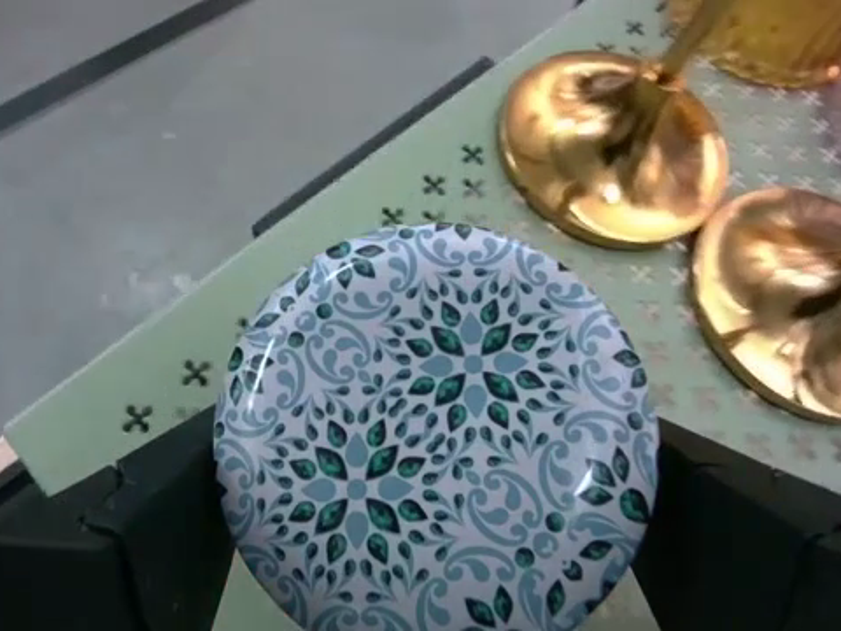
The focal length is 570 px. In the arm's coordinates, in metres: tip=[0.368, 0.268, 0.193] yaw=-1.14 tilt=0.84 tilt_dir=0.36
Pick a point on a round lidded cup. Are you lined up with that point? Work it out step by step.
Round lidded cup: pixel (437, 430)
Going straight down, the gripper lands at: (425, 419)
Gap right in the picture: about -0.004 m
Gap up in the picture: about -0.011 m
Picture right, in the arm's axes = (cos(yaw), sin(yaw)) = (cos(-1.14), sin(-1.14)) = (0.418, -0.909)
Picture up, in the arm's axes = (-sin(yaw), cos(yaw)) = (0.909, 0.418)
Move = gap right * picture right + gap up * picture up = -0.004 * (0.418, -0.909) + (-0.011) * (0.909, 0.418) = (-0.012, -0.001) m
Target = tip + move = (0.368, 0.268) + (-0.012, -0.001) = (0.356, 0.267) m
Distance to move = sqrt((-0.012)^2 + (-0.001)^2) = 0.012 m
Lined up (within 0.02 m)? 0.012 < 0.02, so yes
